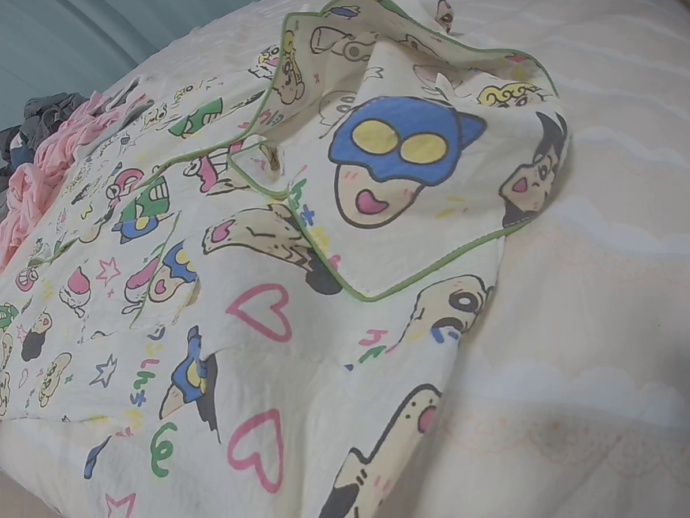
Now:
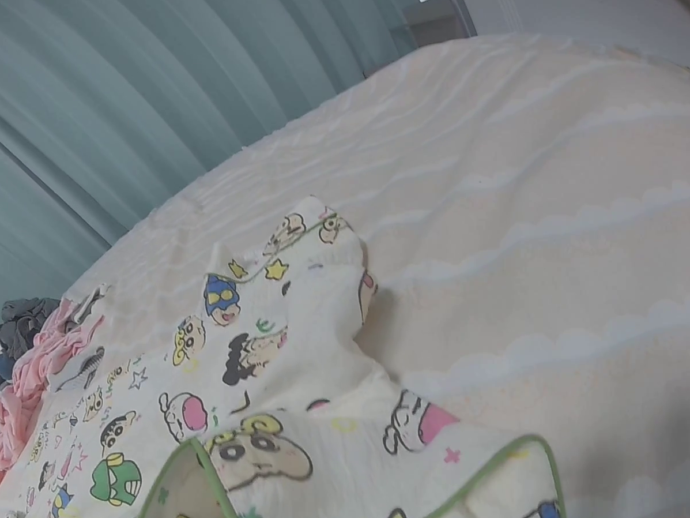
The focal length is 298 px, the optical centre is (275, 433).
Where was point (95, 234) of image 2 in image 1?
[121, 55]
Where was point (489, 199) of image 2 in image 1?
out of view
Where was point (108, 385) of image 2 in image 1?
[168, 107]
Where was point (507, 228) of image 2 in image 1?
out of view
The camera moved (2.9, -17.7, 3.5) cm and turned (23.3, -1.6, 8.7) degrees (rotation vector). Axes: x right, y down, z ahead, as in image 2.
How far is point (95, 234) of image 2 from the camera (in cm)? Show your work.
Match in image 1: (121, 55)
Lens distortion: too large to triangulate
Depth by eye ≈ 121.6 cm
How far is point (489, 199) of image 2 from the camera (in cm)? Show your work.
Match in image 1: out of view, so can't triangulate
Depth by eye ≈ 14.3 cm
